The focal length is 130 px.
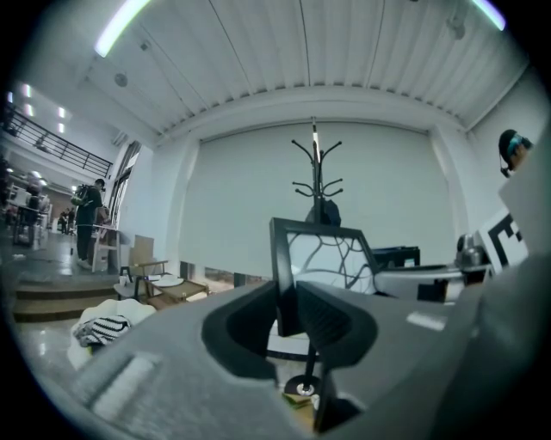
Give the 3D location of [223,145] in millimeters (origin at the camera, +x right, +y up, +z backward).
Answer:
(-771, 962, -1543)

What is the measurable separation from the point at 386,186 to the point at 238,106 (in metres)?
1.892

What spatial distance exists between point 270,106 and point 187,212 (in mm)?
1658

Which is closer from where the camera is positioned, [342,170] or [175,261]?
[342,170]

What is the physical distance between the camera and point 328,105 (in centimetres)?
116.8

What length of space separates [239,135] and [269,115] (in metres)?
0.470

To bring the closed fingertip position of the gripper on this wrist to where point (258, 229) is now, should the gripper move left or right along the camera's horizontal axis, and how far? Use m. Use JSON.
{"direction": "left", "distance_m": 0.217}

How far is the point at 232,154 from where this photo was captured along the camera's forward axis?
147.7cm

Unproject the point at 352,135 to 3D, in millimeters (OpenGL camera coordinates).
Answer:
(816, 927, -1223)

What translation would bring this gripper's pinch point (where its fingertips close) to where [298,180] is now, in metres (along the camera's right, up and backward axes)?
(0.166, 0.407, -1.134)

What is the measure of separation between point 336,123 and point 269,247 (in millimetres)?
1607

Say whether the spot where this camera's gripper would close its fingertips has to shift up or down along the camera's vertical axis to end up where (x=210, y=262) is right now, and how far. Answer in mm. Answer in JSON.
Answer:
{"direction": "down", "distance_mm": 444}

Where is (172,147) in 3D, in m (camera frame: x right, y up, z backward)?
(-1.688, 1.088, -1.540)

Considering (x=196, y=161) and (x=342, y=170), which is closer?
(x=342, y=170)

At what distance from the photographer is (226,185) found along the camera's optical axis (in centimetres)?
139.7

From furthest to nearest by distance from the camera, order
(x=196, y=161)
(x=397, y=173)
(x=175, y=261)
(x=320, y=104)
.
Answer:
(x=196, y=161) > (x=175, y=261) > (x=320, y=104) > (x=397, y=173)

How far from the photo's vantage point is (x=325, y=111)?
4.085 feet

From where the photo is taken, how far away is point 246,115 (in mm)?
1371

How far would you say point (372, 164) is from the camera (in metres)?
1.120

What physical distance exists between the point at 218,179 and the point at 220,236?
69.2 centimetres

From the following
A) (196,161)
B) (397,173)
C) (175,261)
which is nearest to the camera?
(397,173)

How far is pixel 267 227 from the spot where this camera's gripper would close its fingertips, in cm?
111.2

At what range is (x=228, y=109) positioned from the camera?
1.296m

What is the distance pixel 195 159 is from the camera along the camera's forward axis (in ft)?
5.248

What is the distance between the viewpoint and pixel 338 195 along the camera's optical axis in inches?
44.69

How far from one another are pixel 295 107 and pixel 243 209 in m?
1.329

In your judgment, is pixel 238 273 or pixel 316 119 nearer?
pixel 238 273
